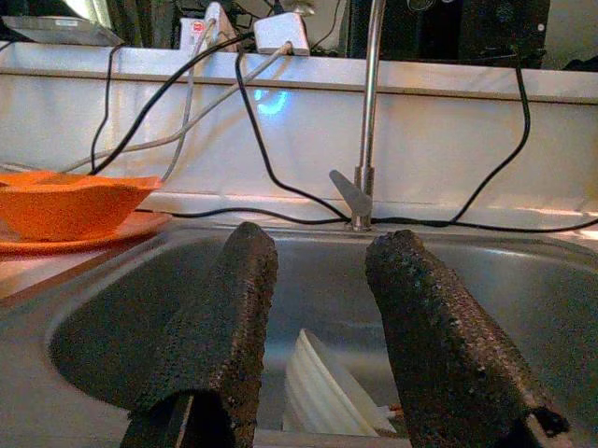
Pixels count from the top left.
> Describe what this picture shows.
Two dark, rough-textured gripper fingers reach over a metal sink with a white dish in it, with an orange bowl on the left and cables running along the wall behind.
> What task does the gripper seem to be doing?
It seems to be reaching into a sink, perhaps to pick up a dish.
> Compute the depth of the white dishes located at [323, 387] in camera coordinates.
28 centimeters.
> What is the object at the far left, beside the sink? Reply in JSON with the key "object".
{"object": "orange bowl"}
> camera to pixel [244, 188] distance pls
57 centimeters.
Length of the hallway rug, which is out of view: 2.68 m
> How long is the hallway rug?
2.68 m
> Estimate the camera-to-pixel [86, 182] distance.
46 centimeters.
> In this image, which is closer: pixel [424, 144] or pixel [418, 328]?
Pixel [418, 328].
